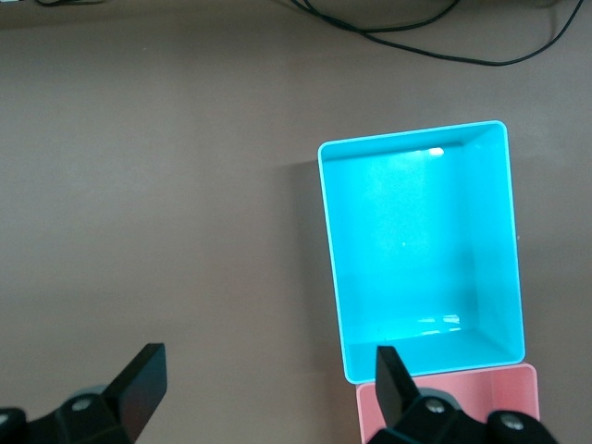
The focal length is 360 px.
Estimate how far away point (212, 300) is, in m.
0.566
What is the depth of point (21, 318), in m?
0.567
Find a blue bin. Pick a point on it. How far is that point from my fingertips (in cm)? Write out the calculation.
Where the fingertips would meet: at (274, 353), depth ≈ 16.4 cm
Blue bin: at (420, 210), depth ≈ 55.5 cm
Forward = object depth - fingertip depth = 55.5 - 16.4 = 39.1 cm
Right of the fingertips ≈ 20.1 cm
Down from the fingertips ≈ -8.0 cm
Straight-line distance = √(forward² + right² + down²) = √(39.1² + 20.1² + (-8.0)²) = 44.7 cm
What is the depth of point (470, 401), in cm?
56.7
